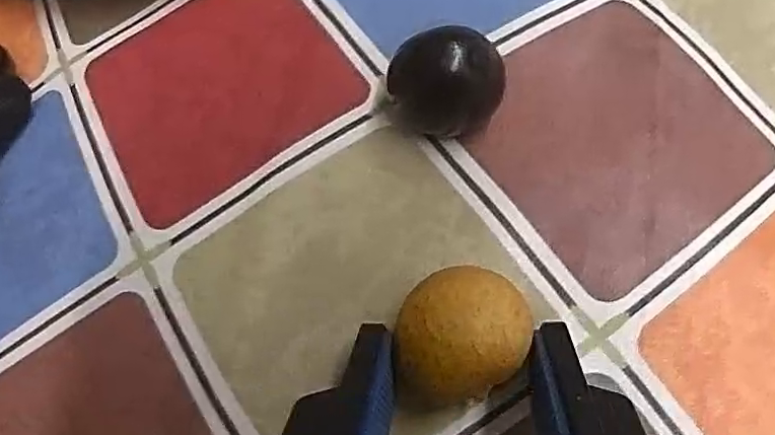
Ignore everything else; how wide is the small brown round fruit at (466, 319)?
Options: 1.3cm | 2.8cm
2.8cm

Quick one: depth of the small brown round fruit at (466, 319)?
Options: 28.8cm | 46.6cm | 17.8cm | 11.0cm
11.0cm

